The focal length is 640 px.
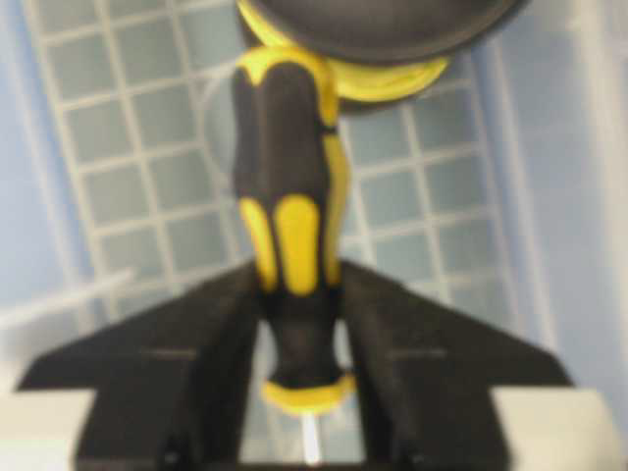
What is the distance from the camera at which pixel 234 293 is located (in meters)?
0.122

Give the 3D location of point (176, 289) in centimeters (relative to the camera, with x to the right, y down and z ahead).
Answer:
(-5.5, 1.9, 26.2)

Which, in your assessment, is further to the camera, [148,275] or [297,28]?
[148,275]

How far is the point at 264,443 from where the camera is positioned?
0.883 ft

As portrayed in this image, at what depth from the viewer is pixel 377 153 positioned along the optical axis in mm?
257

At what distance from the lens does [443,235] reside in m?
0.261

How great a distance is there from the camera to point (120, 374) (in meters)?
0.083

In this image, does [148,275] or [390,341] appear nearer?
[390,341]

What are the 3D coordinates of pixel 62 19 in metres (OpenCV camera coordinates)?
(-0.097, -0.089, 0.251)

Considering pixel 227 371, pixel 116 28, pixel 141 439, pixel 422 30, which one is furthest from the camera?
pixel 116 28

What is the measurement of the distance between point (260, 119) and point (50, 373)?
62 millimetres

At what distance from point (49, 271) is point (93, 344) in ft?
0.591

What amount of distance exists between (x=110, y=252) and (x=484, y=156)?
0.514 feet

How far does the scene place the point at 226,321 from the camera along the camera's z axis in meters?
0.107

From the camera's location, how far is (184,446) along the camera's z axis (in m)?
0.090

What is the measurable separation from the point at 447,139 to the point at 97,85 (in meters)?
0.142

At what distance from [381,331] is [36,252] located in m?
0.197

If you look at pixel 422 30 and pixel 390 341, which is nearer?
pixel 390 341

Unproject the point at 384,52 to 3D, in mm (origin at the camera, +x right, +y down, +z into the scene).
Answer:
(20, -51, 170)

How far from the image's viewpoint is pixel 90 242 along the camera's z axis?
0.851ft

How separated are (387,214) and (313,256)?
0.134m

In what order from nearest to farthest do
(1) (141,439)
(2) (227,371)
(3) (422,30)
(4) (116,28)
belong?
(1) (141,439) < (2) (227,371) < (3) (422,30) < (4) (116,28)

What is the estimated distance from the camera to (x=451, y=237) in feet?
0.856
